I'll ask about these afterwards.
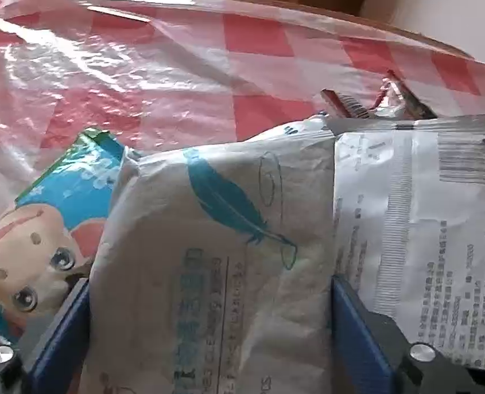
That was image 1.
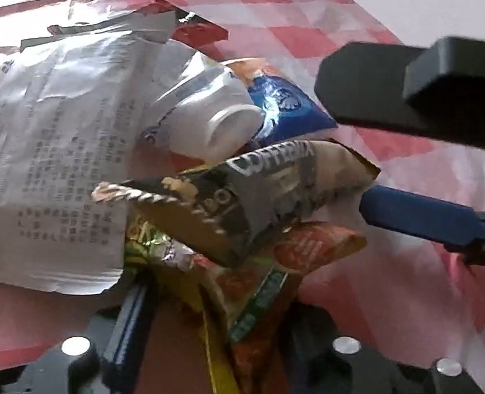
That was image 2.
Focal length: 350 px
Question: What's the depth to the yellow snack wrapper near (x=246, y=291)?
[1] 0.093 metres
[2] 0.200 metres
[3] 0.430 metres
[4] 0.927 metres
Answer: 1

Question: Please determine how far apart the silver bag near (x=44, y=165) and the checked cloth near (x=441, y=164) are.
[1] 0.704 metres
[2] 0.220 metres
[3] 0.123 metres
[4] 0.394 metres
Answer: 2

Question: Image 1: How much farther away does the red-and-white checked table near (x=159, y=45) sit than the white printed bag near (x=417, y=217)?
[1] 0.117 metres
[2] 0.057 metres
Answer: 1

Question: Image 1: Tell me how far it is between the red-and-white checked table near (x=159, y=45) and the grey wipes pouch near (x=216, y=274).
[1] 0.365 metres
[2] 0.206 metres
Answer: 2

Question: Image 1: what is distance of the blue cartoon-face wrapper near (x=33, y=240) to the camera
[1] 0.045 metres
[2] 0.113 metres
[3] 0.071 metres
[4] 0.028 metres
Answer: 2

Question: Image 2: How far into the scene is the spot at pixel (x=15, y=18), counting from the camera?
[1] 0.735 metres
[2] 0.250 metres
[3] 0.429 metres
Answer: 2

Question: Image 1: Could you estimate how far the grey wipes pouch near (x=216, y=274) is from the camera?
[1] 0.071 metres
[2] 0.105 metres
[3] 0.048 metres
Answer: 2

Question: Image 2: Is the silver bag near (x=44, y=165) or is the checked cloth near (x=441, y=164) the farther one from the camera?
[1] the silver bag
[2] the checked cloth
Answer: 2

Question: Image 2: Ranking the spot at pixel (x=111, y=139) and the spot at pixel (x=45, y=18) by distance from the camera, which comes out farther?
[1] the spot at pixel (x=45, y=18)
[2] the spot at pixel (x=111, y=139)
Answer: 1

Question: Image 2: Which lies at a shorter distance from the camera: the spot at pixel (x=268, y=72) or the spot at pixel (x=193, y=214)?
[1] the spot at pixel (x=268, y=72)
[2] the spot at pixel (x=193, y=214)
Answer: 2

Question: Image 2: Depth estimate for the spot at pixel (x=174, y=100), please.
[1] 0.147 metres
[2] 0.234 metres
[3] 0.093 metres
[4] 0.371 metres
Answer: 1

